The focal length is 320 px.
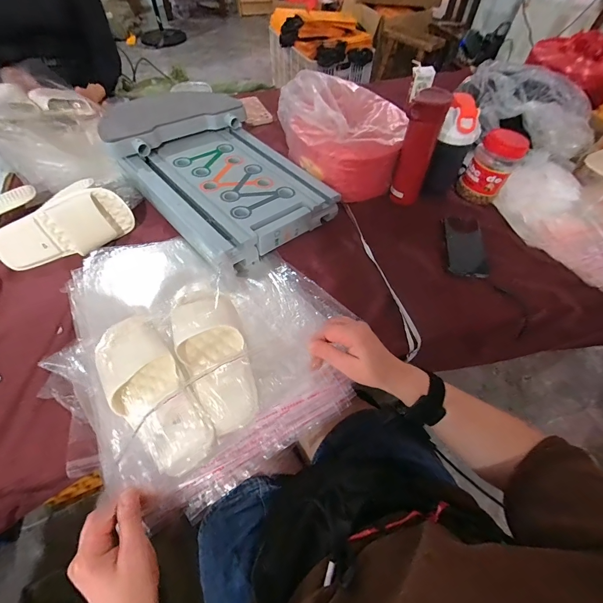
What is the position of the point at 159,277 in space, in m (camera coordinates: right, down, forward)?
(-0.255, -0.043, 0.570)

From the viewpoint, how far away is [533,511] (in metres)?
0.330

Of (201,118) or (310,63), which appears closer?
(201,118)

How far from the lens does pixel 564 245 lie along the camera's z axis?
2.365ft

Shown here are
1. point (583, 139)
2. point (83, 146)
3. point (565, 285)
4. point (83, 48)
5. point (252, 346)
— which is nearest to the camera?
point (252, 346)

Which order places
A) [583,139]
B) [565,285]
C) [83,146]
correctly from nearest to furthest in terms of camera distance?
[565,285], [83,146], [583,139]

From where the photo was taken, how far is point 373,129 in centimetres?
67.9

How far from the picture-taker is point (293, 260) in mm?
670

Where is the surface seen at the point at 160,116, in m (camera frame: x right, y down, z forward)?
(-0.322, -0.420, 0.721)

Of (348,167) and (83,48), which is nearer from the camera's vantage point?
(348,167)

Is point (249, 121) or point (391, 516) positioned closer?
point (391, 516)

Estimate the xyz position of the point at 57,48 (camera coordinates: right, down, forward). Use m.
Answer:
(-0.810, -0.838, 1.051)

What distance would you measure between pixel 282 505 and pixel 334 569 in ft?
0.415

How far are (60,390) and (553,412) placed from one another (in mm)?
1646

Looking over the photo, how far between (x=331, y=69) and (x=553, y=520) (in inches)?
106.49

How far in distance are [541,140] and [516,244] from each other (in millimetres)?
449

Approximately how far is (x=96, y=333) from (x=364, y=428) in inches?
18.47

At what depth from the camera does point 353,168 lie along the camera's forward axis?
0.719 metres

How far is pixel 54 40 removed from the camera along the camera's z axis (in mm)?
1033

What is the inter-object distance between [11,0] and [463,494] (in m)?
1.676

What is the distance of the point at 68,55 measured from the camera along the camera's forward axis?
3.520 feet

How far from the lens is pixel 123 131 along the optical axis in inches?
27.10

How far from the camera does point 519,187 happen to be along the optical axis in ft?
2.588
